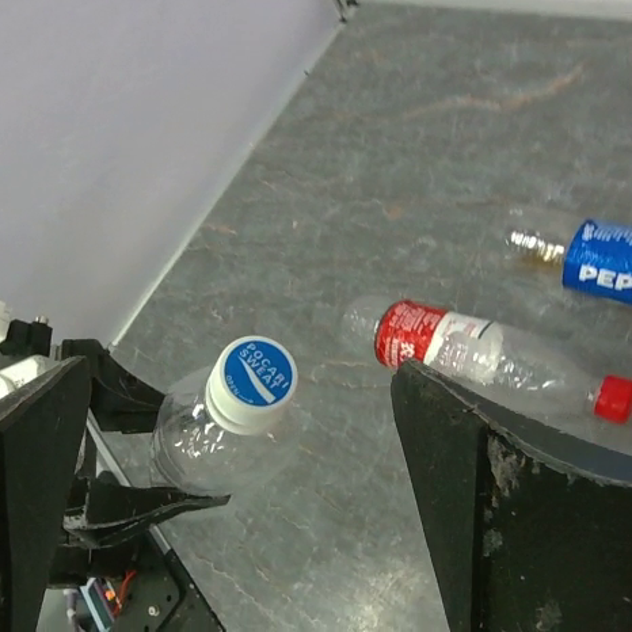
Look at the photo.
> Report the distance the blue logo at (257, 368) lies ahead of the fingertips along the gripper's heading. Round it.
0.02m.
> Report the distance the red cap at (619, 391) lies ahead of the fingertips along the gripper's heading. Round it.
0.10m.
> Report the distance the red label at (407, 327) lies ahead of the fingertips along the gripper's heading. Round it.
0.19m.
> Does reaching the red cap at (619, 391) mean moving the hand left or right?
Right.
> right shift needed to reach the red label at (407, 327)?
Yes.
